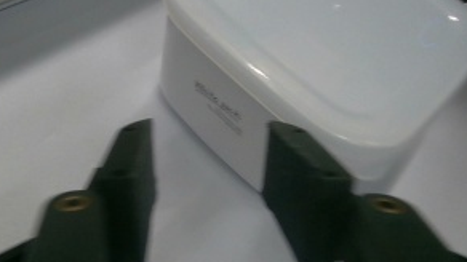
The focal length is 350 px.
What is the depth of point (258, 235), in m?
0.156
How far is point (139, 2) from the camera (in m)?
0.221
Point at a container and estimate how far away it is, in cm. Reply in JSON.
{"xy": [293, 61], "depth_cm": 12.6}
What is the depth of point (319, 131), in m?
0.111
